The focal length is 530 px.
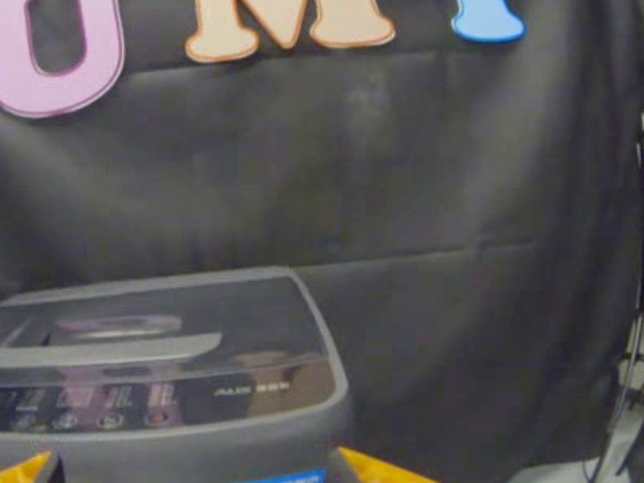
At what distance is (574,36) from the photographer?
765 millimetres

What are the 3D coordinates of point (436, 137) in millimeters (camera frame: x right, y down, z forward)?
(173, -174, 756)

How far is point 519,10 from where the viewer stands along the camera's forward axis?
0.751m

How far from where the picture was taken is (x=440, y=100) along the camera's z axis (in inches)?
29.55

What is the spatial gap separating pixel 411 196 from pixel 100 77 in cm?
48.7

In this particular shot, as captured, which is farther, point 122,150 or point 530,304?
point 530,304

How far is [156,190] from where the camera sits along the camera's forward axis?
698 millimetres

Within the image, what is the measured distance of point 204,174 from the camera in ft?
2.318

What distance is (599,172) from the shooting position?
2.654ft

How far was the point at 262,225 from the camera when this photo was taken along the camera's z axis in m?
0.729

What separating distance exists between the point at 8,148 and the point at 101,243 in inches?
8.53

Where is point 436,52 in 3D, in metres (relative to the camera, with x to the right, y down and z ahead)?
(0.185, -0.322, 0.740)

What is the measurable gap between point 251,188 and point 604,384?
0.791 meters

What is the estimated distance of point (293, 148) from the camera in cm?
72.2

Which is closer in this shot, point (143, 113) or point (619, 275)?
point (143, 113)

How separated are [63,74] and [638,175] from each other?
0.977 meters

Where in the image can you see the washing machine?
(121,453)
